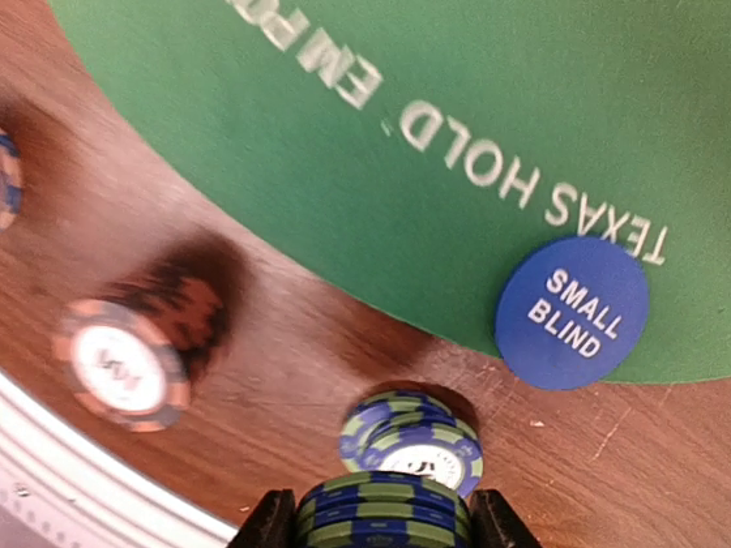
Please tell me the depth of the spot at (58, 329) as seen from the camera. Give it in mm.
137 mm
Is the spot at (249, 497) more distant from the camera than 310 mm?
No
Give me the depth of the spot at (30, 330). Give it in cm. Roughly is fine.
14 cm
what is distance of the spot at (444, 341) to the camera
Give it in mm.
128 mm
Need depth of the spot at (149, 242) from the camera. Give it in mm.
122 mm
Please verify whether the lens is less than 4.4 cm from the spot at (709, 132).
No
